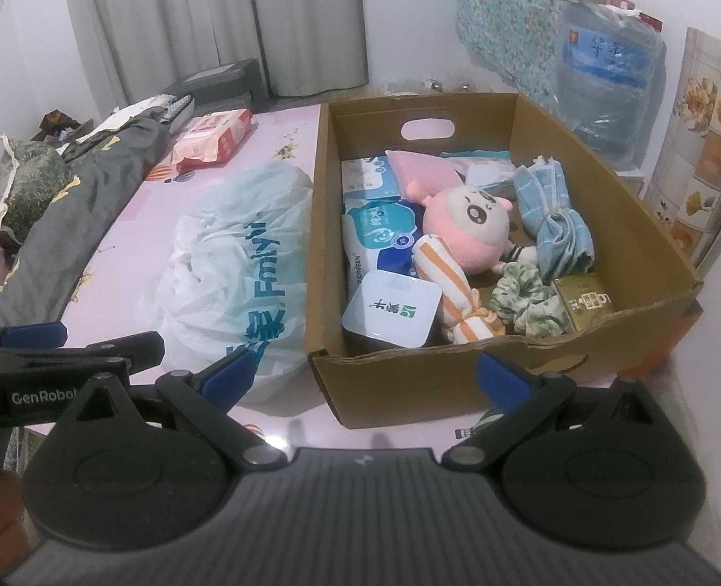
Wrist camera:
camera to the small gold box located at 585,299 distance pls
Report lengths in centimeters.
around 27.3 centimeters

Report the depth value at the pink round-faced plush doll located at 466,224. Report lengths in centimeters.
around 29.4 centimeters

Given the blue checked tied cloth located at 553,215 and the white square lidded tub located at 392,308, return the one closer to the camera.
the white square lidded tub

